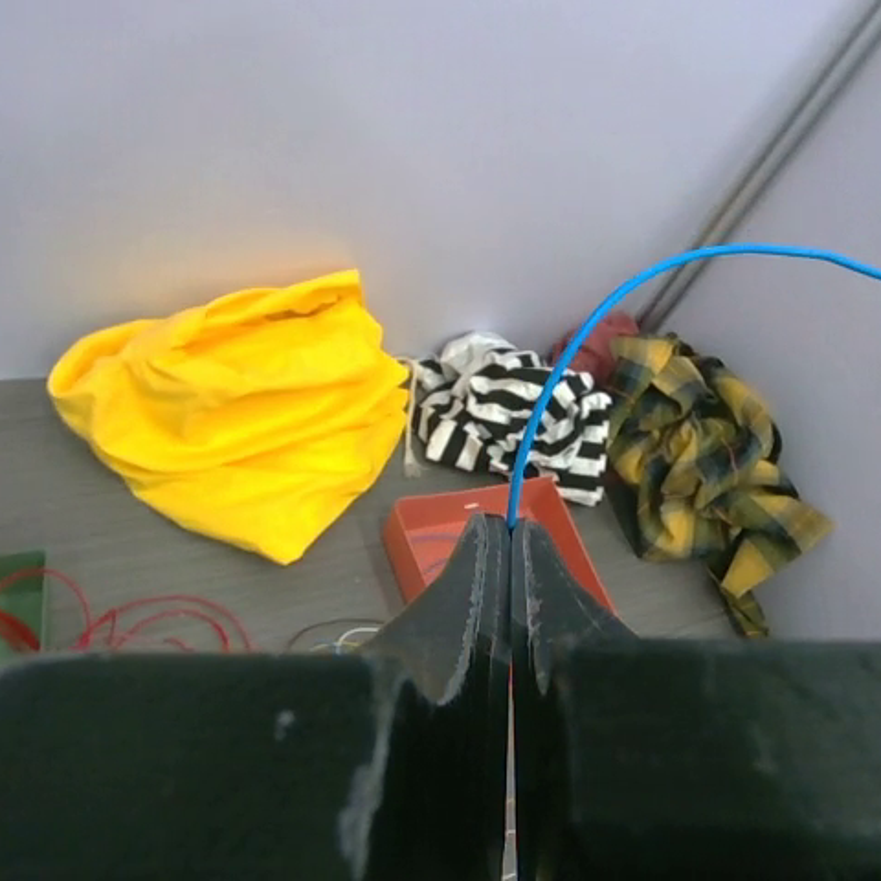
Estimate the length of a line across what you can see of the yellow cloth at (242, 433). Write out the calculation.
Real size: about 22.5 cm
Opposite edges: (206, 304), (278, 561)
Size in the image = sqrt((278 - 206)^2 + (561 - 304)^2) = 267 px
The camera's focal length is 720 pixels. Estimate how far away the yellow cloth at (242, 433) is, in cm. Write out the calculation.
Depth = focal length * real size / size in the image = 720 * 22.5 / 267 = 60.7 cm
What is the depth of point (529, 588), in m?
0.100
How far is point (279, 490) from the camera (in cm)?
65.3
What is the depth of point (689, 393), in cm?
79.3
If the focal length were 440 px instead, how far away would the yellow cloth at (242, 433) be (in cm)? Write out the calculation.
Depth = focal length * real size / size in the image = 440 * 22.5 / 267 = 37.1 cm
